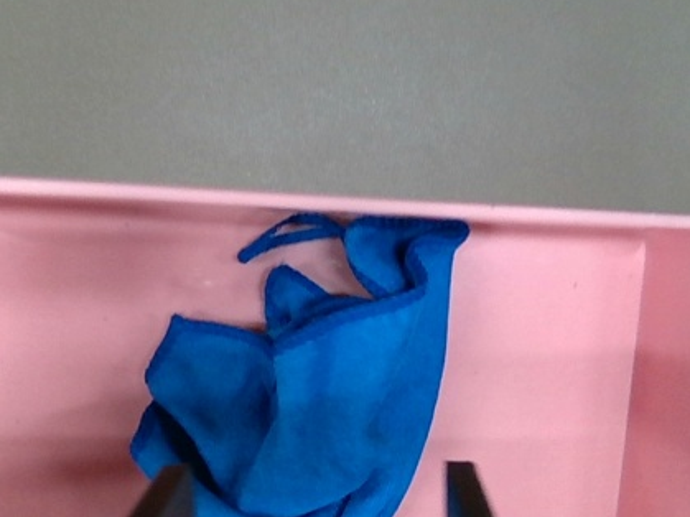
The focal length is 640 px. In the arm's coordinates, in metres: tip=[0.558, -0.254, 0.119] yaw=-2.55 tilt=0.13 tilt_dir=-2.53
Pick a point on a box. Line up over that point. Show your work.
Box: pixel (639, 379)
Where the gripper would land: (302, 399)
Offset right in the image: about 0.164 m
Offset up in the image: about -0.016 m, after correcting for the viewing angle (in raw pixels, the point is above the landing spot)
Image right, in the arm's axes = (cos(yaw), sin(yaw)) = (cos(-2.55), sin(-2.55)) = (-0.830, -0.558)
Image up, in the arm's axes = (-sin(yaw), cos(yaw)) = (0.558, -0.830)
Move = offset right * image right + offset up * image up = 0.164 * (-0.830, -0.558) + (-0.016) * (0.558, -0.830) = (-0.145, -0.078) m
Target = tip + move = (0.558, -0.254) + (-0.145, -0.078) = (0.413, -0.332) m
Length of the move = sqrt((-0.145)^2 + (-0.078)^2) = 0.165 m
Lined up before the move (within 0.02 m)? 0.165 >= 0.02, so no
